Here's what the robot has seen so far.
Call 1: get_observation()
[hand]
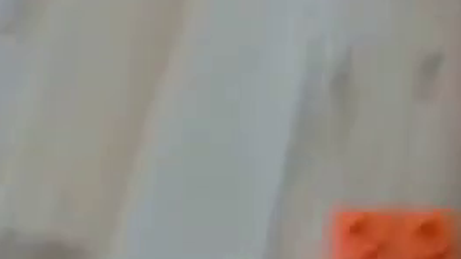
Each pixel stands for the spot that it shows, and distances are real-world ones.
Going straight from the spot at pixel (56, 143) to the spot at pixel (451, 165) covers 115 millimeters.
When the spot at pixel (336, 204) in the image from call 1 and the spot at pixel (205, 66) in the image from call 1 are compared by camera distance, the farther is the spot at pixel (205, 66) in the image from call 1.
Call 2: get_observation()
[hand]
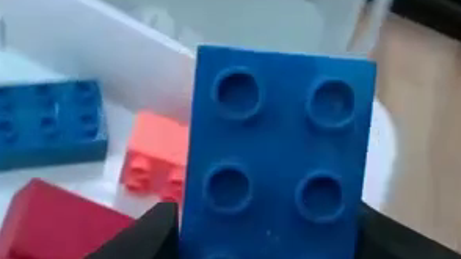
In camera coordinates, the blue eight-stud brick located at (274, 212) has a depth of 91 millimeters.
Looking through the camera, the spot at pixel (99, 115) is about 219 millimeters away.
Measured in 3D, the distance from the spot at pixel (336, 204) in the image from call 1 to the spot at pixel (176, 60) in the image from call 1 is 67 millimeters.
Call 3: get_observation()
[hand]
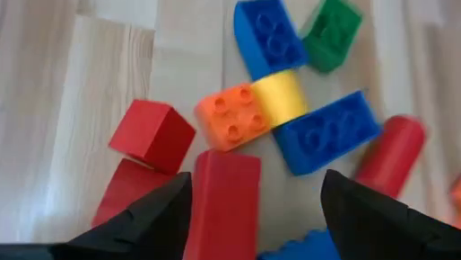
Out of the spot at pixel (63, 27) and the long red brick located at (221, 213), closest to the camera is the long red brick located at (221, 213).
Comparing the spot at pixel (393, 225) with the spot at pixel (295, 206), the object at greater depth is the spot at pixel (295, 206).
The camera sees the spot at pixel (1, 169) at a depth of 134 millimeters.
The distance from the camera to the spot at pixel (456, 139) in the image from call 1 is 156 millimeters.
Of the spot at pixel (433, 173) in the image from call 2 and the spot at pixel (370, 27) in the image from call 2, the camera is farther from the spot at pixel (433, 173) in the image from call 2.
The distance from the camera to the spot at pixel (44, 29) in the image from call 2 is 229 millimeters.
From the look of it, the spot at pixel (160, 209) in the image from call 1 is 161 millimeters from the camera.
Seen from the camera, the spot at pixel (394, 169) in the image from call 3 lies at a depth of 181 millimeters.
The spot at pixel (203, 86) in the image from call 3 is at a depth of 179 millimeters.
